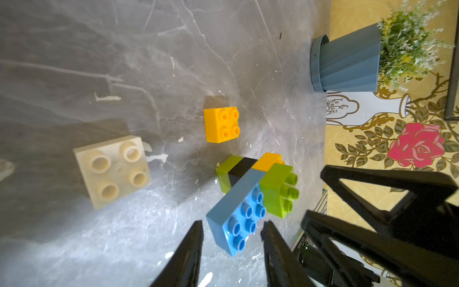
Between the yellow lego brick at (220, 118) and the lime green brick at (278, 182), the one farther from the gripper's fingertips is the yellow lego brick.
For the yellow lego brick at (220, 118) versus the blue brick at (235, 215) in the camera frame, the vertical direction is up.
